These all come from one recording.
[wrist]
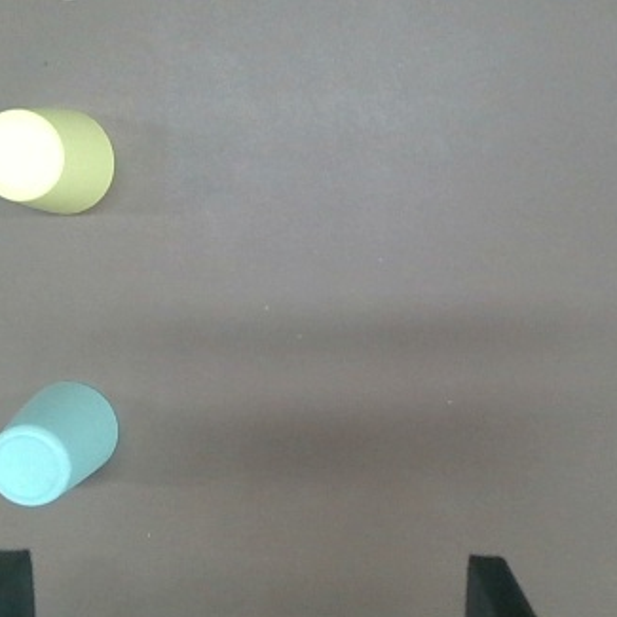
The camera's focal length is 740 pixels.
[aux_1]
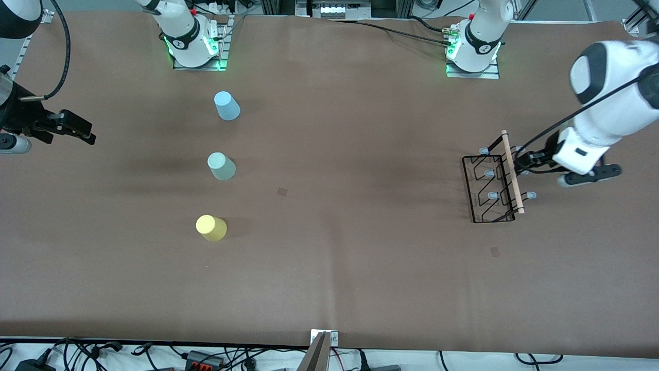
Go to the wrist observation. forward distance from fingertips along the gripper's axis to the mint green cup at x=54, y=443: 31.3 centimeters
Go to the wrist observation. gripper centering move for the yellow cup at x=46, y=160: left by 14.7 centimeters, then up by 11.5 centimeters
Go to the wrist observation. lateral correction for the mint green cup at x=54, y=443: left by 15.2 centimeters
